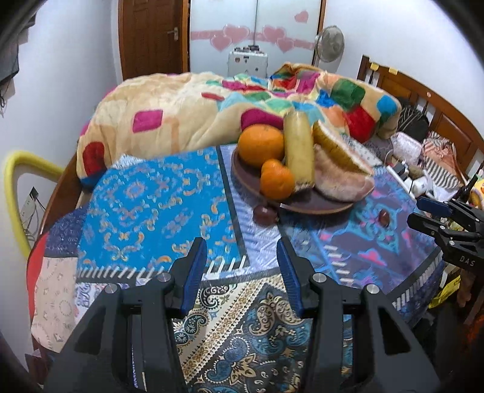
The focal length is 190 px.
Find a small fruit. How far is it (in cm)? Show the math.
Location: (276, 178)
Opposite edges: (277, 164), (277, 200)
Span in pixels = 200 - 164 = 36 px
Real span ~ 3.8 cm
Depth = focal length * real span / span in pixels = 190 * 3.8 / 36 = 20.1 cm
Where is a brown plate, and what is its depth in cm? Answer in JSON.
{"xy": [308, 202], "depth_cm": 21.1}
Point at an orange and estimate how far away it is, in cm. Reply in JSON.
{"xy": [261, 142], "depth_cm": 22.4}
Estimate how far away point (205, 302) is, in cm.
13.6
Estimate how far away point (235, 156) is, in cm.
25.7
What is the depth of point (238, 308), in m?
0.13
